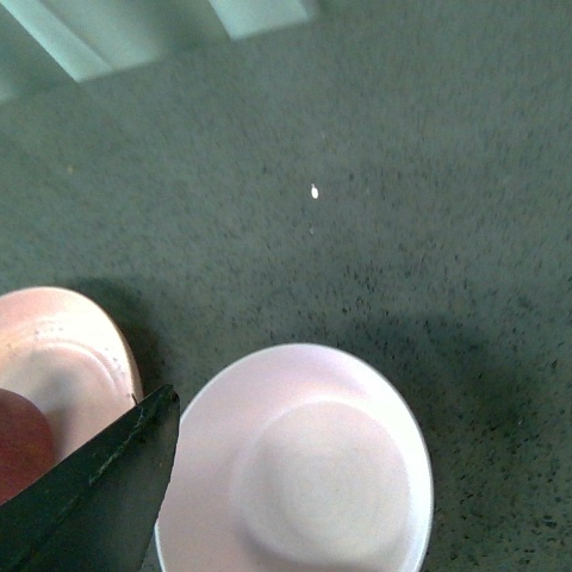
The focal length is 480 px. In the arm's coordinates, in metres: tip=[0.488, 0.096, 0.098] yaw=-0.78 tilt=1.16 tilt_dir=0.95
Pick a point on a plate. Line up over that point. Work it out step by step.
Plate: at (303, 470)
Where the gripper would land: (455, 510)
Offset right in the picture ~ -0.069 m
Offset up in the picture ~ 0.020 m
Picture right, in the arm's axes = (cos(yaw), sin(yaw)) = (cos(-0.78), sin(-0.78)) = (0.711, -0.703)
Picture up, in the arm's axes = (-sin(yaw), cos(yaw)) = (0.703, 0.711)
Move = offset right * picture right + offset up * picture up = -0.069 * (0.711, -0.703) + 0.020 * (0.703, 0.711) = (-0.035, 0.063) m
Goal = tip + move = (0.488, 0.096) + (-0.035, 0.063) = (0.453, 0.159) m
Length of the move = sqrt((-0.035)**2 + 0.063**2) = 0.072 m
Lined up already (within 0.02 m)? 0.072 >= 0.02, so no
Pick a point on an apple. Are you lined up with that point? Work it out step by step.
Apple: at (4, 437)
Where the gripper would land: (455, 510)
Offset right in the picture ~ -0.220 m
Offset up in the picture ~ 0.036 m
Picture right, in the arm's axes = (cos(yaw), sin(yaw)) = (cos(-0.78), sin(-0.78)) = (0.711, -0.703)
Picture up, in the arm's axes = (-sin(yaw), cos(yaw)) = (0.703, 0.711)
Move = offset right * picture right + offset up * picture up = -0.220 * (0.711, -0.703) + 0.036 * (0.703, 0.711) = (-0.131, 0.180) m
Goal = tip + move = (0.488, 0.096) + (-0.131, 0.180) = (0.357, 0.276) m
Length of the move = sqrt((-0.131)**2 + 0.180**2) = 0.223 m
Lined up (within 0.02 m)? 0.223 >= 0.02, so no
